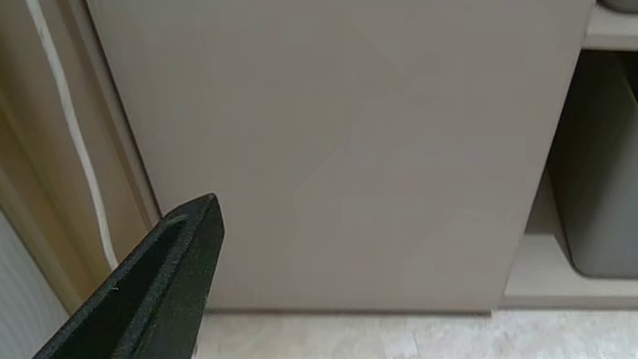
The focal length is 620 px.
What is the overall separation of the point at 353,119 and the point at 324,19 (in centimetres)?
10.6

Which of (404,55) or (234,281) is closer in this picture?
(404,55)

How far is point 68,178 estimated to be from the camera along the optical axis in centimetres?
60.1

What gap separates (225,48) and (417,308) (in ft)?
1.456

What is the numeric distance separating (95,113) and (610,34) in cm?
44.7

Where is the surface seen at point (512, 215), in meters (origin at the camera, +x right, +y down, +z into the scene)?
(0.216, 0.040, 0.680)

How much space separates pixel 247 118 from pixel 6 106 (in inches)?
7.58

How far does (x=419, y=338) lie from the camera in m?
0.818

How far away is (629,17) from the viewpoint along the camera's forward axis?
0.544m

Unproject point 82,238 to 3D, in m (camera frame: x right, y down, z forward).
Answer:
(-0.233, 0.061, 0.655)

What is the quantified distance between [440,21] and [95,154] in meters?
0.319

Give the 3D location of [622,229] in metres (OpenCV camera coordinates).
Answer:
(0.379, 0.061, 0.738)

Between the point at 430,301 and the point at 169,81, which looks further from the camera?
the point at 430,301

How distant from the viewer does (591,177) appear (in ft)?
2.483

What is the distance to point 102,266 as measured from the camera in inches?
27.02

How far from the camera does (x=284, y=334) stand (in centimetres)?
84.0

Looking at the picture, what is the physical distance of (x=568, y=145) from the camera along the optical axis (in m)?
0.836

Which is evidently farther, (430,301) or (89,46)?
(430,301)

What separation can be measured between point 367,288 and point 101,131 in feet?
1.243

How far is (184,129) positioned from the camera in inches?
24.41

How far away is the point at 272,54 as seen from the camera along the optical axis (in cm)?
55.3
